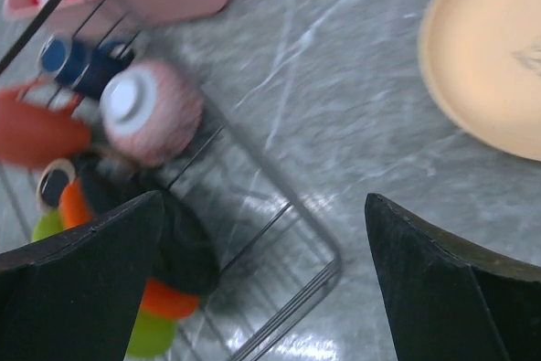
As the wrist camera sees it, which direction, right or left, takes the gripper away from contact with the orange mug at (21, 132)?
right
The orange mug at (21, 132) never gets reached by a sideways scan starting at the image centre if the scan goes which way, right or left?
right
